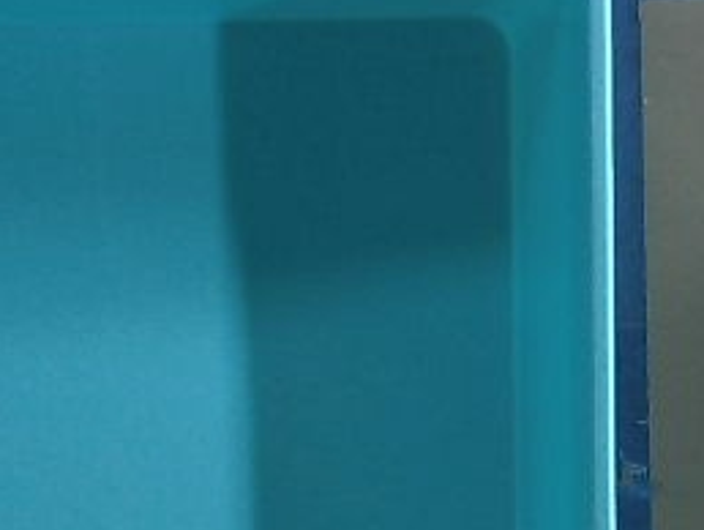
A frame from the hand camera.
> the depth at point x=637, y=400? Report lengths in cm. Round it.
35
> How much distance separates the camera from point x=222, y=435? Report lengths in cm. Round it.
35
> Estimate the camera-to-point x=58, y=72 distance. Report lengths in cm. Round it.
35
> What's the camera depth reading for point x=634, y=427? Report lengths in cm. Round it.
35
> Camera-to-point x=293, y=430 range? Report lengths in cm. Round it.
35
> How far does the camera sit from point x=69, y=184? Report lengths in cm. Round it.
35
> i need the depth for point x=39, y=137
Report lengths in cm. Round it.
35
